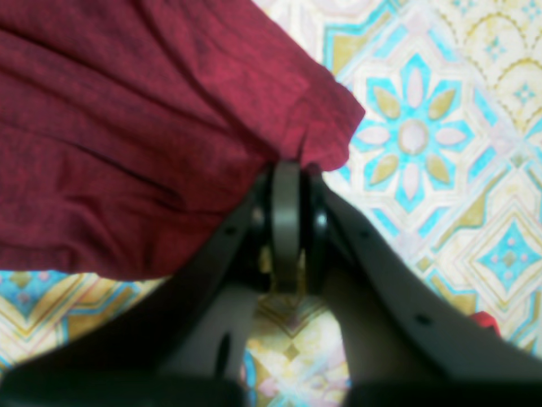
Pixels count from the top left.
Operator: Can you tell how far the spot at pixel (21, 177) is from the camera in cm?
Robot: 13.1
Operator: Can you tell how far the spot at pixel (96, 269) is from the camera in cm?
Robot: 13.7
Operator: Can you tell how far the spot at pixel (186, 318) is from the camera in cm?
Robot: 5.8
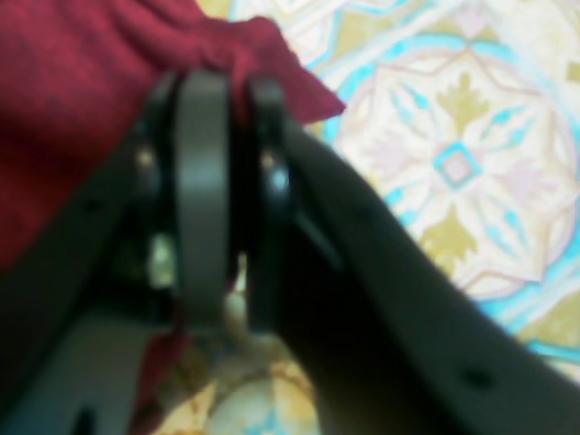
Operator: Can you tell how far the spot at pixel (535, 87) is from the camera in cm?
Robot: 19.4
Operator: Can you tell how far the spot at pixel (343, 89) is from the camera in cm?
Robot: 18.6
Operator: Can you tell how far the spot at pixel (286, 414) is from the camera in cm?
Robot: 17.1
